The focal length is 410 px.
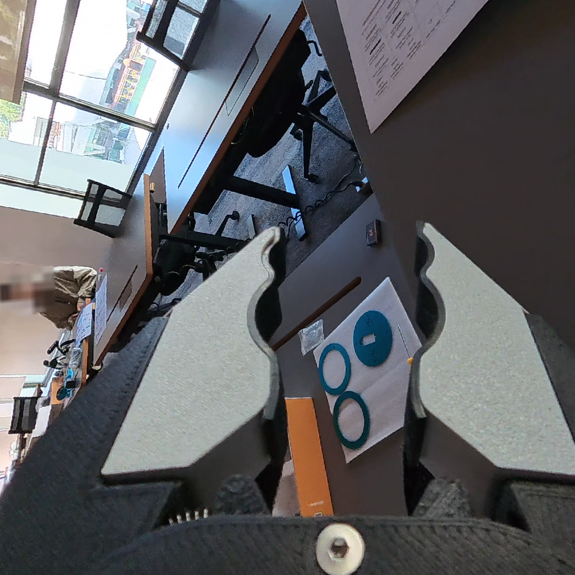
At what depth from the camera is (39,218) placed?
468.8cm

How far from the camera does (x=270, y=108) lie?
1.56 metres

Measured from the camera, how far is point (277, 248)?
122 millimetres

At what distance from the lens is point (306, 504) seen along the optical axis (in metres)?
0.90

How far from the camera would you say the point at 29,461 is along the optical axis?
0.07 metres

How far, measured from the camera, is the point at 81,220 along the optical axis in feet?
9.97

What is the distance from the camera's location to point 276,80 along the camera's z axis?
4.721 ft

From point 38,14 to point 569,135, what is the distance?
410.2cm

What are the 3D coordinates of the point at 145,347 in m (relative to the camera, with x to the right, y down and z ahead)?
(-0.028, 0.012, 0.092)

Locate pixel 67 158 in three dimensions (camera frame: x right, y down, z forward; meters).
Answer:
(-2.122, -1.322, 4.439)

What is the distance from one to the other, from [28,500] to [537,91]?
8.01 inches

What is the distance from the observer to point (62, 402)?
12.820ft

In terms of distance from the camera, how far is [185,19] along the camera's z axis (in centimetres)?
199.6

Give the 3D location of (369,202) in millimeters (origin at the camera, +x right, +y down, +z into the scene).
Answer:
(203, -205, 936)

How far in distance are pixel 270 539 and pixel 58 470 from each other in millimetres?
37
